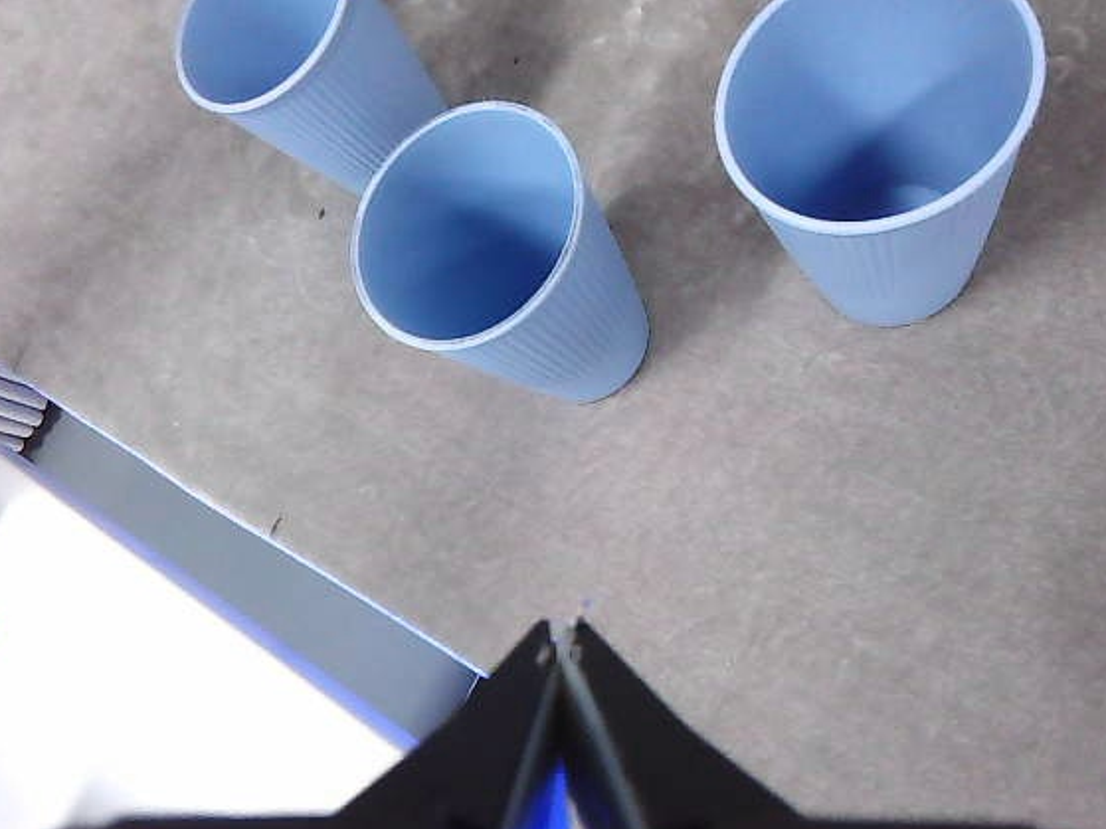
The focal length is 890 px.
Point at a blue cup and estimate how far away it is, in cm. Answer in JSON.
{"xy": [873, 117], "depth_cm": 30.3}
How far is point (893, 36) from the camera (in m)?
0.268
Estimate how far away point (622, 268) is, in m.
0.316
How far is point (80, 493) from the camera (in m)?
0.487
